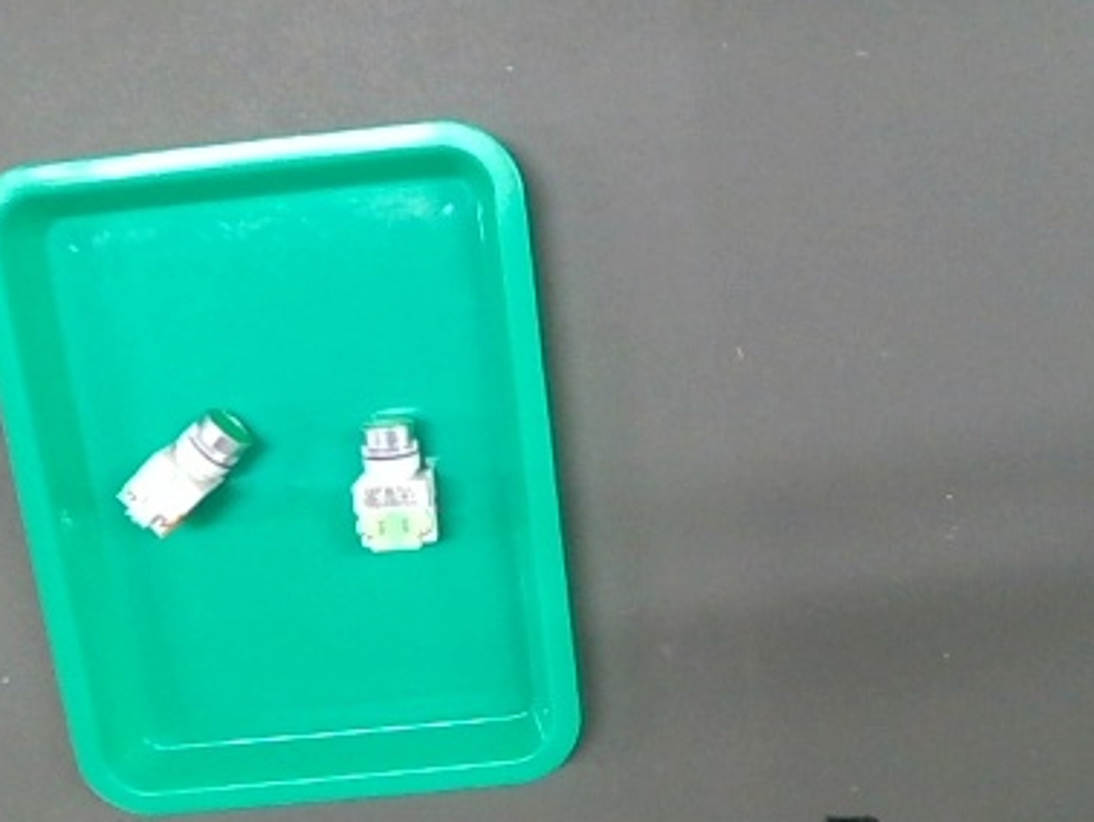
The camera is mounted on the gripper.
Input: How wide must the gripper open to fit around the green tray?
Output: 10.4 in
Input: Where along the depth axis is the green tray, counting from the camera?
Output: 21.8 in
